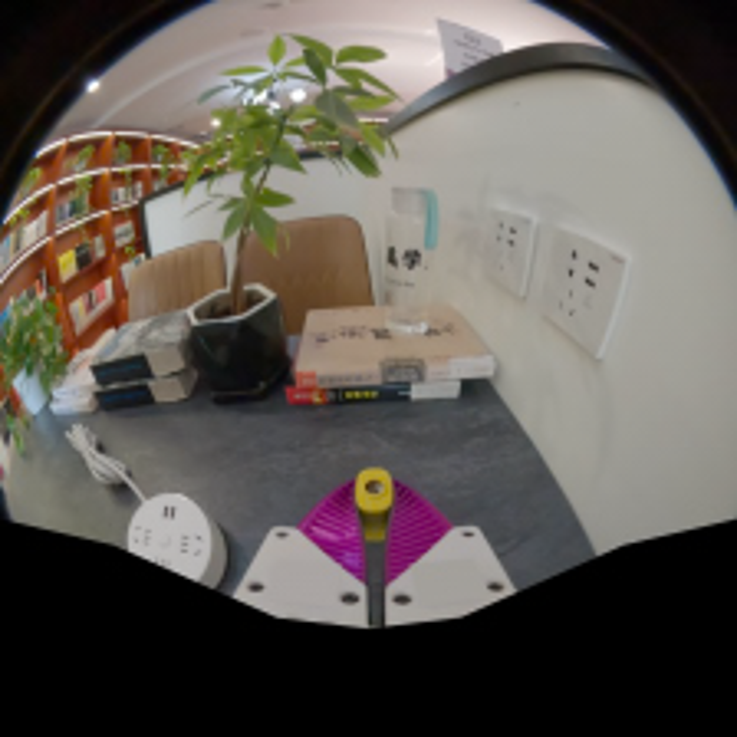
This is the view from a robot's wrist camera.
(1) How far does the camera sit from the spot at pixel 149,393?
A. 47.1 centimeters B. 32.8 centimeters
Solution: B
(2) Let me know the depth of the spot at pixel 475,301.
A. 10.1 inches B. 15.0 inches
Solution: B
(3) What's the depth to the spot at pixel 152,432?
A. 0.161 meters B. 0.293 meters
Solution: B
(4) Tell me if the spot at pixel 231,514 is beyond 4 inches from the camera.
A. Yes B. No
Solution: A
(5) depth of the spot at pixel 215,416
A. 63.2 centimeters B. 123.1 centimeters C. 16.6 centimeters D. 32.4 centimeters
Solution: D
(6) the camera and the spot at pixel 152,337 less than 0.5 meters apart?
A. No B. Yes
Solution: B
